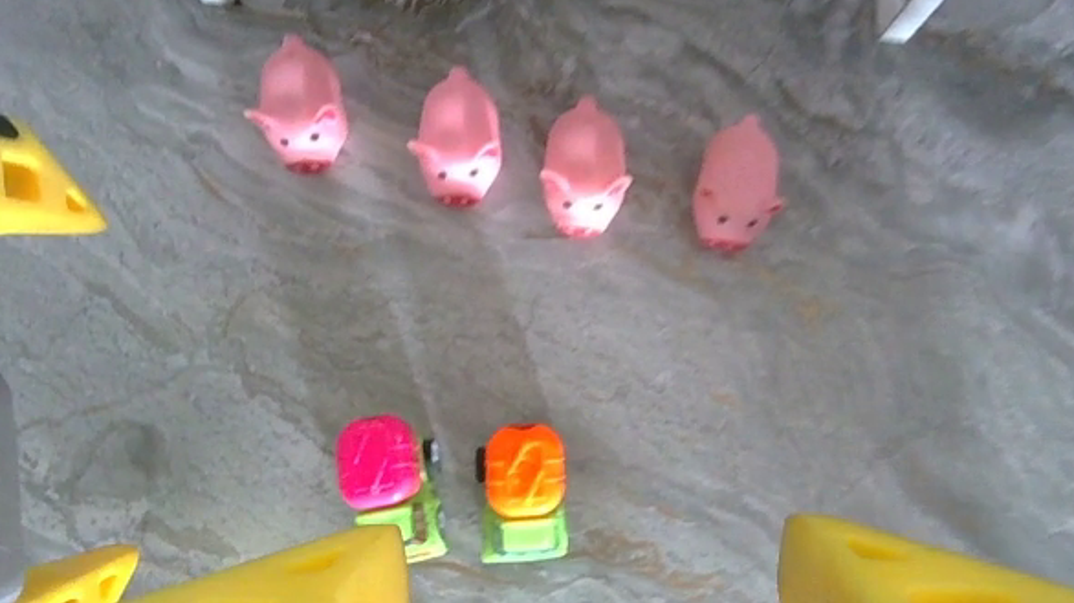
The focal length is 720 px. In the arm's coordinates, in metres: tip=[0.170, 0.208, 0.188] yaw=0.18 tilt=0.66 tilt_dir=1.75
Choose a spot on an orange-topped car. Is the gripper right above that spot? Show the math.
Orange-topped car: pixel (526, 486)
Going straight down, the gripper lands at: (593, 486)
Error right in the image: about -0.022 m
Error up in the image: about 0.002 m
Image right, in the arm's axes = (cos(yaw), sin(yaw)) = (cos(0.18), sin(0.18)) = (0.984, 0.179)
Image up, in the arm's axes = (-sin(yaw), cos(yaw)) = (-0.179, 0.984)
Move = error right * image right + error up * image up = -0.022 * (0.984, 0.179) + 0.002 * (-0.179, 0.984) = (-0.022, -0.002) m
Goal = tip + move = (0.170, 0.208) + (-0.022, -0.002) = (0.148, 0.206) m
Distance to move = sqrt((-0.022)^2 + (-0.002)^2) = 0.022 m
Lined up (within 0.02 m)? 0.022 >= 0.02, so no
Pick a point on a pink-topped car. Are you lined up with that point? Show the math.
Pink-topped car: pixel (382, 475)
Going straight down, the gripper lands at: (593, 486)
Error right in the image: about -0.068 m
Error up in the image: about 0.006 m
Image right, in the arm's axes = (cos(yaw), sin(yaw)) = (cos(0.18), sin(0.18)) = (0.984, 0.179)
Image up, in the arm's axes = (-sin(yaw), cos(yaw)) = (-0.179, 0.984)
Move = error right * image right + error up * image up = -0.068 * (0.984, 0.179) + 0.006 * (-0.179, 0.984) = (-0.068, -0.006) m
Goal = tip + move = (0.170, 0.208) + (-0.068, -0.006) = (0.102, 0.202) m
Distance to move = sqrt((-0.068)^2 + (-0.006)^2) = 0.068 m
Lined up (within 0.02 m)? 0.068 >= 0.02, so no
